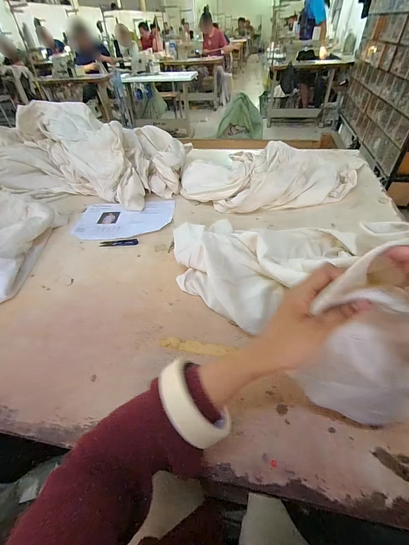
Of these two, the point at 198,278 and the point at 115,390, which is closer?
the point at 115,390

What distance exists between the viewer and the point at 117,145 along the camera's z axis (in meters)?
0.799

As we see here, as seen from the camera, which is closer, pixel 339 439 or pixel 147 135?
pixel 339 439

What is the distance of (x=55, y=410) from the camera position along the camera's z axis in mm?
399

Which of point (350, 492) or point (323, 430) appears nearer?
point (350, 492)

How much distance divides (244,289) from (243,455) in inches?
10.30

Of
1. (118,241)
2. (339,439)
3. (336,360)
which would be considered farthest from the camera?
(118,241)

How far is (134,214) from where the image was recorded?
0.794 meters

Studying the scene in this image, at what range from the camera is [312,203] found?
0.769 metres

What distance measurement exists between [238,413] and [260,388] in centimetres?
5.4

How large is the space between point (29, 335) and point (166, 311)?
26.7cm

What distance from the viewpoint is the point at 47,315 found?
20.59 inches

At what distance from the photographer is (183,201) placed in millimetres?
850

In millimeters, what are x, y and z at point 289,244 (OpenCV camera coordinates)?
(219, -73, 652)

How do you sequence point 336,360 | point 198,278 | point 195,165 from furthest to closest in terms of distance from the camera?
point 195,165, point 198,278, point 336,360

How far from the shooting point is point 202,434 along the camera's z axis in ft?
0.841

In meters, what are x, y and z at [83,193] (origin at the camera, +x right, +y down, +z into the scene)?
(-0.423, -0.277, 0.888)

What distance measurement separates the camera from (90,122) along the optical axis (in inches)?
34.38

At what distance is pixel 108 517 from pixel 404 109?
246.3 centimetres

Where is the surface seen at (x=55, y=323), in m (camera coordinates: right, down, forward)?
(-0.296, 0.102, 0.503)

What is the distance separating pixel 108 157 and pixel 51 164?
0.256 meters

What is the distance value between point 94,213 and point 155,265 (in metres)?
0.342

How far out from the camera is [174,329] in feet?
1.616
